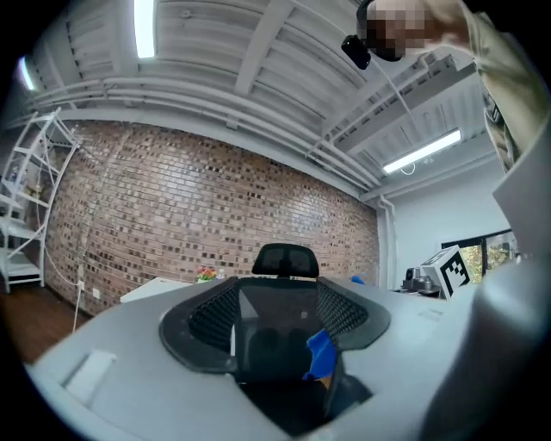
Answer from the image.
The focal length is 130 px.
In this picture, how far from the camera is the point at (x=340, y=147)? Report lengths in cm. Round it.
190 cm.
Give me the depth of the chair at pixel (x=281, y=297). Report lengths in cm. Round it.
About 59 cm.
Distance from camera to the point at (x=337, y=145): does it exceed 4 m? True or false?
False.
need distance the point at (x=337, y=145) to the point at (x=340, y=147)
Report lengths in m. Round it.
0.08 m
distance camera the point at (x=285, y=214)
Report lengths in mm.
About 1629 mm from the camera.
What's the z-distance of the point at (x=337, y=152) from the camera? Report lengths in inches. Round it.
Looks like 66 in.
